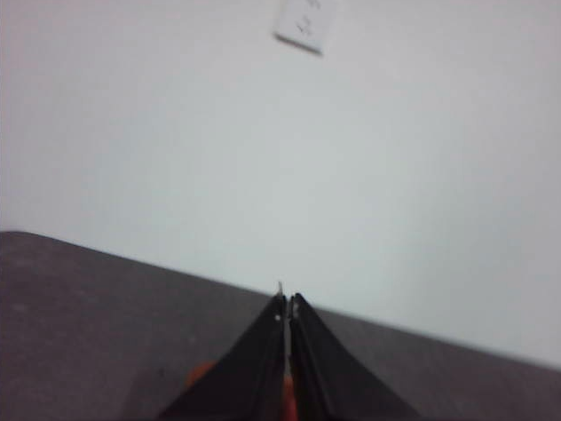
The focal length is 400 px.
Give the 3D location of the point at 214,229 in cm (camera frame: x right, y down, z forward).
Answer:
(-12.6, 3.6, 77.0)

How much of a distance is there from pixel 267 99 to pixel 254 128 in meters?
0.057

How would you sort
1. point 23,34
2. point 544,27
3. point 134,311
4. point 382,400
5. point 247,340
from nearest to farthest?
point 382,400 → point 247,340 → point 134,311 → point 23,34 → point 544,27

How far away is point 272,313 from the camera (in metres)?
0.109

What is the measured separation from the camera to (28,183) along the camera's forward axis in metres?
0.717

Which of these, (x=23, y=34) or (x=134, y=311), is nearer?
(x=134, y=311)

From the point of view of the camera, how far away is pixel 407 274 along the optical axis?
0.833 metres

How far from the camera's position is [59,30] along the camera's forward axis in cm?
68.1

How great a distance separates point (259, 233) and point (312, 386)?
27.71 inches

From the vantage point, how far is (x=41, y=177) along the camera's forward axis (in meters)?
0.718

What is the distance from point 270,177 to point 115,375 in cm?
41.4

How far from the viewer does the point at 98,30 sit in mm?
687

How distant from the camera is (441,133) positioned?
30.78 inches

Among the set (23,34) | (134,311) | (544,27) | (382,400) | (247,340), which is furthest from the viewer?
(544,27)

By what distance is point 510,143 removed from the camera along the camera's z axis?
799 mm

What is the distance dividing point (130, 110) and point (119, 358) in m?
0.412

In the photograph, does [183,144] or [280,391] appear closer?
[280,391]

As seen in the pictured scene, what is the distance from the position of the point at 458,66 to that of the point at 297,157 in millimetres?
352

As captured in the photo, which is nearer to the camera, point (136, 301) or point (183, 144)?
point (136, 301)

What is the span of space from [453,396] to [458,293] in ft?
0.775

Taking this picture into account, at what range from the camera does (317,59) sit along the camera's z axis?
2.410 feet

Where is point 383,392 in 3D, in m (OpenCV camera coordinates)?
(0.019, 0.034, 0.075)

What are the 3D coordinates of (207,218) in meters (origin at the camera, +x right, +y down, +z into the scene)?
(-0.138, 0.016, 0.764)
